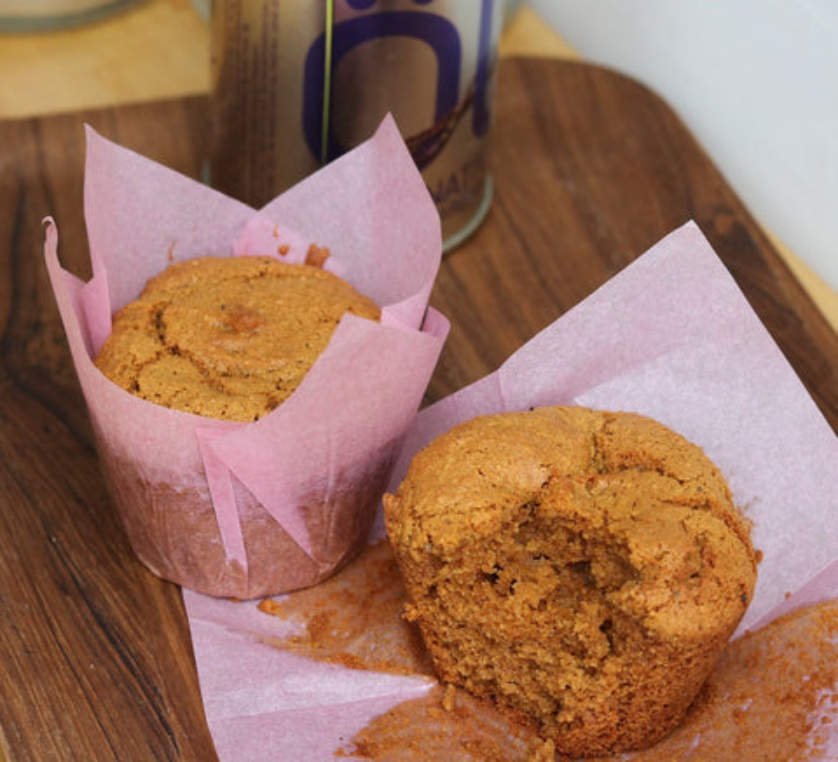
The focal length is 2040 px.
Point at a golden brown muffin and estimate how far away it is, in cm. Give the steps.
Pixel: (573, 571)
Edges: (412, 462), (713, 661)
Span in pixels = √((713 − 412)² + (661 − 462)²) = 361 px
Real span ≈ 6.9 cm
Distance = focal length × real span ÷ span in pixels = 2040 × 6.9 ÷ 361 = 39.0 cm
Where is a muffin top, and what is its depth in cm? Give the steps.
Pixel: (587, 511)
Edges: (412, 462), (755, 557)
Span in pixels = √((755 − 412)² + (557 − 462)²) = 356 px
Real span ≈ 6.8 cm
Distance = focal length × real span ÷ span in pixels = 2040 × 6.8 ÷ 356 = 39.0 cm
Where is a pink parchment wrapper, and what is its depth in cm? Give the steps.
Pixel: (318, 431)
Edges: (234, 595), (283, 194)
Span in pixels = √((283 − 234)² + (595 − 194)²) = 404 px
Real span ≈ 8.2 cm
Distance = focal length × real span ÷ span in pixels = 2040 × 8.2 ÷ 404 = 41.4 cm
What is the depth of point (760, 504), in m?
0.42
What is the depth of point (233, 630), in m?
0.41
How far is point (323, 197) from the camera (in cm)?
45.0
